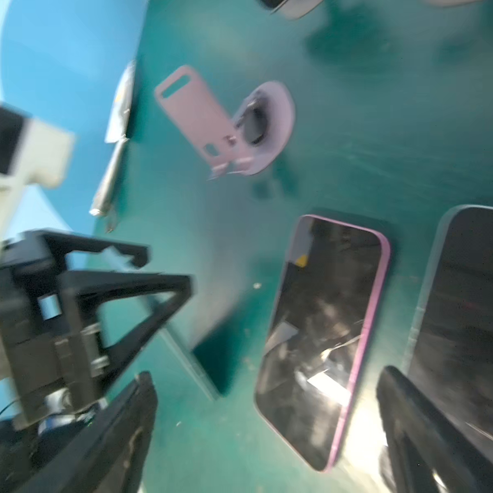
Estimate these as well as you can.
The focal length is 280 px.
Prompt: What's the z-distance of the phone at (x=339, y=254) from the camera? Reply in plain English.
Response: From the viewpoint of this photo, the phone at (x=339, y=254) is 187 millimetres away.

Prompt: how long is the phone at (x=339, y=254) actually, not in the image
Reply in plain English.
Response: The overall length of the phone at (x=339, y=254) works out to 150 millimetres.

